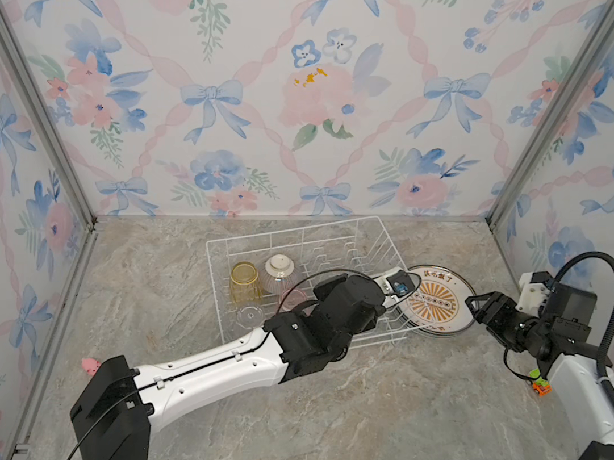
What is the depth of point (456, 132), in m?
1.05
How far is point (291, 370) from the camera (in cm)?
54.1
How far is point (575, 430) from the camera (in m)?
0.51
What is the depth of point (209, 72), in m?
0.94
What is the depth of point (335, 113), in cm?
102.0
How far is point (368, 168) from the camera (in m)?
1.14
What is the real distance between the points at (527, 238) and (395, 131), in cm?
46.0
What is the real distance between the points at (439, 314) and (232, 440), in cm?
55.4
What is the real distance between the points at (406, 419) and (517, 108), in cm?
76.6
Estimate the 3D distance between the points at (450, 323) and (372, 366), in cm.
21.2
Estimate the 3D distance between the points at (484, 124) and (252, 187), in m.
0.60
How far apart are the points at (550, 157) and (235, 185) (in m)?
0.79
